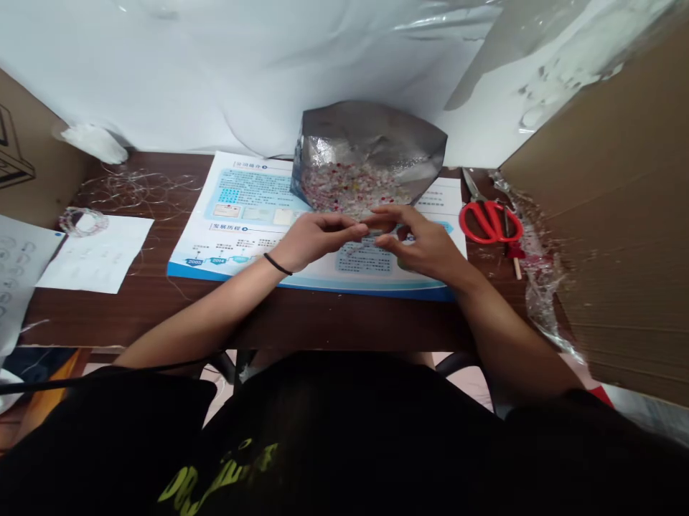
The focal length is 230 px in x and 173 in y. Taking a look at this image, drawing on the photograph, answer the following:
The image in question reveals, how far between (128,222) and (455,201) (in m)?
0.515

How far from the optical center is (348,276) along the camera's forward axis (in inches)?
12.67

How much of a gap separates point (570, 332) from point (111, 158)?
754 millimetres

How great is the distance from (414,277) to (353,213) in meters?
0.158

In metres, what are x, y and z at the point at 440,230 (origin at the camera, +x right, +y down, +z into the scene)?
(0.099, -0.037, 0.246)

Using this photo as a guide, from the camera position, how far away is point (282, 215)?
352mm

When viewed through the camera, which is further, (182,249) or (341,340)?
(341,340)

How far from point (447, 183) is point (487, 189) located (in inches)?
2.73

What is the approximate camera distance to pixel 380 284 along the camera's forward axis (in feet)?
1.052

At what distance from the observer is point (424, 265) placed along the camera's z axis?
0.249 m

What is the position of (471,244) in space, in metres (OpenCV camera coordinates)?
(0.198, -0.028, 0.377)

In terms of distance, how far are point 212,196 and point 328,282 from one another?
253mm

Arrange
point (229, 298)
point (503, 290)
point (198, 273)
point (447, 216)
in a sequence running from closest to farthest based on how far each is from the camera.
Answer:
point (229, 298), point (198, 273), point (503, 290), point (447, 216)

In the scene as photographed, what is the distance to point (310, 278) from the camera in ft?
1.032

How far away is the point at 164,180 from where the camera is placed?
0.347 m

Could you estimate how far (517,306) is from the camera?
13.62 inches

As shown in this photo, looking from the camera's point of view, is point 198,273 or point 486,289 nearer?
point 486,289

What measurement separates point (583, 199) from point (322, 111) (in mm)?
368

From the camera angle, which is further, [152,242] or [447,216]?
[447,216]

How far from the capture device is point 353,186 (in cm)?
37.3

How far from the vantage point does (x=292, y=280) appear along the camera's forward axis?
0.306 metres

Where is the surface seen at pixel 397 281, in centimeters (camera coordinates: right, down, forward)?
(7.3, 4.3, 32.5)

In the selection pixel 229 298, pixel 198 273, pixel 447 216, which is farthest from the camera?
pixel 447 216
